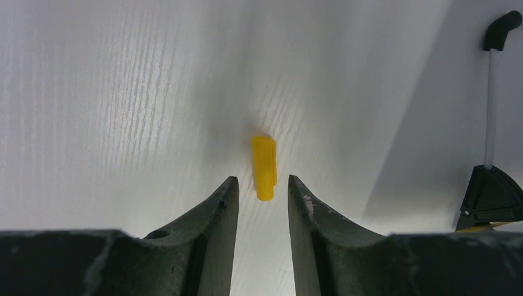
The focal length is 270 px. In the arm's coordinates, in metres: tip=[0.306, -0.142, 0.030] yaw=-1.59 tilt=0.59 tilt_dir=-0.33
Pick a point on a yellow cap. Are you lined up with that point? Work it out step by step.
Yellow cap: pixel (264, 144)
Spot straight below the gripper: (256, 169)
Error right in the picture ≈ 0.005 m
Error up in the picture ≈ 0.016 m
Picture right, in the arm's axes = (cos(yaw), sin(yaw)) = (cos(-1.59), sin(-1.59)) = (-0.019, -1.000)
Picture up, in the arm's axes = (-sin(yaw), cos(yaw)) = (1.000, -0.019)
Move = error right × picture right + error up × picture up = 0.005 × (-0.019, -1.000) + 0.016 × (1.000, -0.019) = (0.016, -0.005) m
Target = tip + move = (0.306, -0.142) + (0.016, -0.005) = (0.322, -0.147) m
Distance to move = √(0.016² + (-0.005)²) = 0.017 m
Lined up (within 0.02 m)? 0.017 < 0.02, so yes
